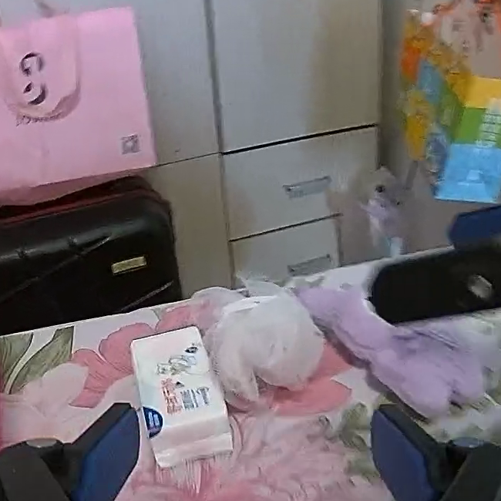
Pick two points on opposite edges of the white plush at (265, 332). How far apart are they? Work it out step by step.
Actual size ≈ 5.8 cm
Endpoints: (210, 355), (310, 315)
Apparent size = √((310 - 210)² + (355 - 315)²) = 108 px
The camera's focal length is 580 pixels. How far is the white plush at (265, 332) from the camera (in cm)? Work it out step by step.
Depth = focal length · actual size / apparent size = 580 · 5.8 / 108 = 31.1 cm
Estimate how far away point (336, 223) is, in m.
1.206
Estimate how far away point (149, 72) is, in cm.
91.0
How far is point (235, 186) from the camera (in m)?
1.080
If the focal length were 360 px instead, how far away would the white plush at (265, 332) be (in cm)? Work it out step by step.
Depth = focal length · actual size / apparent size = 360 · 5.8 / 108 = 19.3 cm
